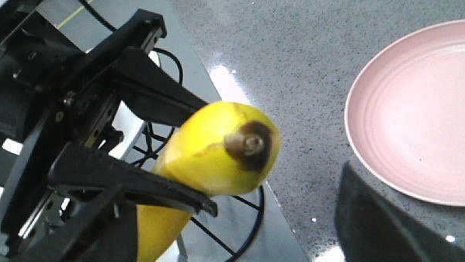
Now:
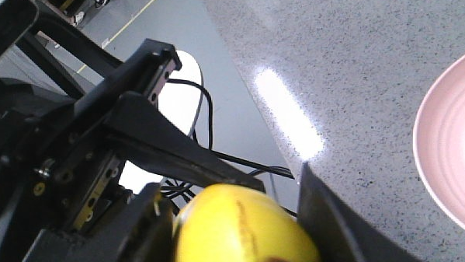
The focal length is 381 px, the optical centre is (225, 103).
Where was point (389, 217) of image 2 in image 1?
[323, 175]
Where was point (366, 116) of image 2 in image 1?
[308, 96]
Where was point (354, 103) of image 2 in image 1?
[300, 86]
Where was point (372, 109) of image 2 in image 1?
[314, 90]
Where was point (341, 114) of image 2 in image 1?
[288, 95]
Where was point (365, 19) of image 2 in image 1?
[312, 15]
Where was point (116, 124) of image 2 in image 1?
[119, 70]
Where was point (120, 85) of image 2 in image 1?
[119, 42]
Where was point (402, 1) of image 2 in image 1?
[343, 1]
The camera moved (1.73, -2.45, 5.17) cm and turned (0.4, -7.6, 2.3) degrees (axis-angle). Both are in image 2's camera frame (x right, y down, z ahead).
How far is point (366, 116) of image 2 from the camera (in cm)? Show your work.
Match in image 1: (308, 96)
Lens distortion: small
With the camera's turn undone = (308, 96) rotated by (-0.4, 7.6, -2.3) degrees = (362, 94)
Disparity in y = 94 - 116 = -22 px
Pixels from centre = 94 - 103 = -9 px
Depth = (focal length * move down - pixels from centre * move ahead) / disparity = (381 * (-2.45) - (-9) * 5.17) / (-22) = (-933.45 - (-46.53)) / (-22) = -886.92 / (-22) = 40.3 cm
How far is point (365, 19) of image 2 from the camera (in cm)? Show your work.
Match in image 1: (312, 15)
Lens distortion: small
With the camera's turn undone = (312, 15) rotated by (-0.4, 7.6, -2.3) degrees = (363, 10)
Disparity in y = 10 - 19 = -9 px, too small to triangulate
Depth by eye: about 48.5 cm
